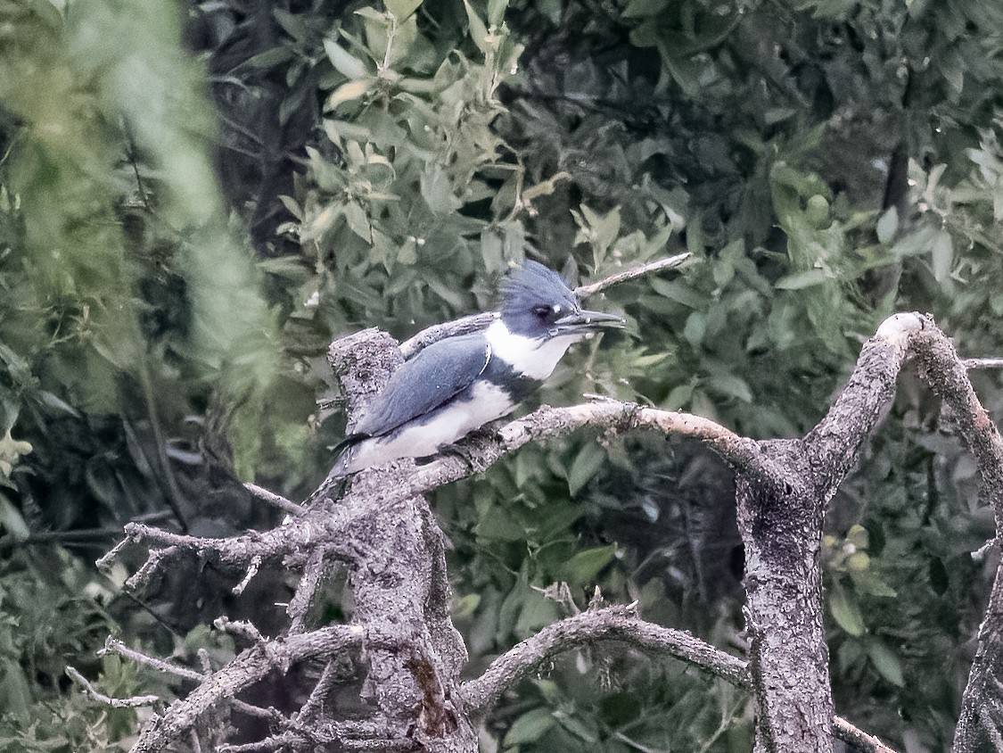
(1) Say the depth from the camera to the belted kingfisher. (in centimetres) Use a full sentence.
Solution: The range from the camera to the belted kingfisher is 115.4 centimeters.
